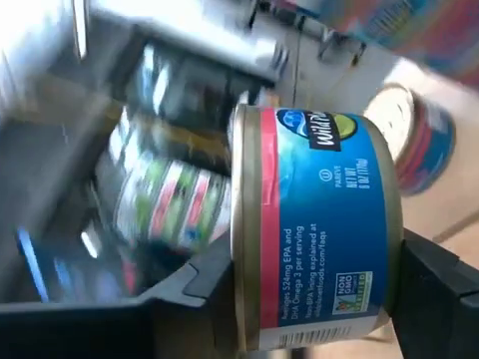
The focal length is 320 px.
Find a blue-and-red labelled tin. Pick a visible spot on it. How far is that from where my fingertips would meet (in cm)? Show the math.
Where the fingertips would meet: pixel (318, 235), depth ≈ 10.9 cm
Blue-and-red labelled tin: pixel (316, 214), depth ≈ 7.9 cm
Forward = object depth - fingertip depth = 7.9 - 10.9 = -3.0 cm
Right of the fingertips ≈ -0.3 cm
Down from the fingertips ≈ -1.0 cm
Total distance = sqrt(forward^2 + right^2 + down^2) = sqrt((-3.0)^2 + (-0.3)^2 + (-1.0)^2) = 3.2 cm
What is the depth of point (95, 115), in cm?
351.9
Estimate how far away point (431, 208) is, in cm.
24.9
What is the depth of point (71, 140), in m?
3.336
